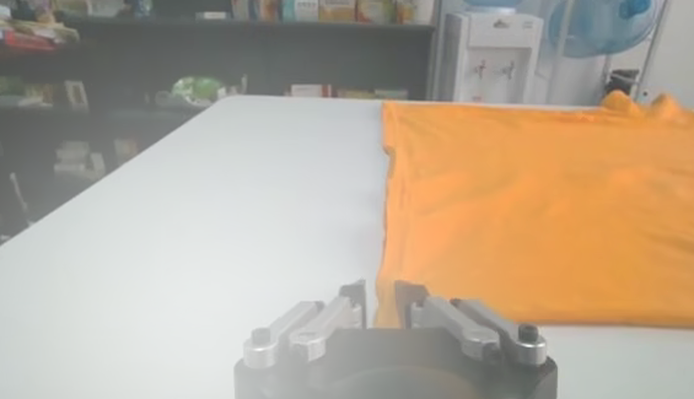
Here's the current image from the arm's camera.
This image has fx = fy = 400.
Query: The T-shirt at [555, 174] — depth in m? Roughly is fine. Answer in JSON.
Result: {"value_m": 0.38}
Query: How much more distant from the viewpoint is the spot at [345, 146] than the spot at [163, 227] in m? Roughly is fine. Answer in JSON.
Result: {"value_m": 0.15}
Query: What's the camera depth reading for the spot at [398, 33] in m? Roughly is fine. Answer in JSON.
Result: {"value_m": 1.73}
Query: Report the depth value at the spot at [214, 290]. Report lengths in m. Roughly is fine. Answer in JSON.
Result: {"value_m": 0.24}
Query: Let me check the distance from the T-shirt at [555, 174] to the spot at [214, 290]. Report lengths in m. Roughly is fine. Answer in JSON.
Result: {"value_m": 0.32}
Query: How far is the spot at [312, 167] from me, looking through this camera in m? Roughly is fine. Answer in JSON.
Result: {"value_m": 0.40}
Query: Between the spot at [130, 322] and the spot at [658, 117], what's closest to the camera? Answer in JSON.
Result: {"value": "spot at [130, 322]"}
